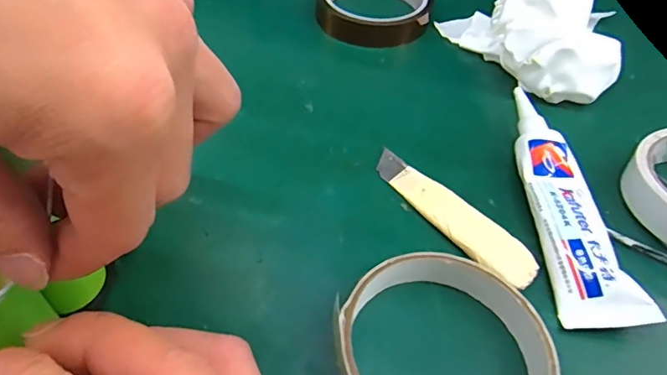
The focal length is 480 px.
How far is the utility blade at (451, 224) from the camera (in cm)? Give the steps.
Edge pixels: (377, 163), (535, 278)
Physical size ≈ 10.3 cm
Size in the image = √((535 − 377)² + (278 − 163)²) = 195 px
Distance from the camera = focal length × physical size ÷ size in the image = 480 × 10.3 ÷ 195 = 25.4 cm
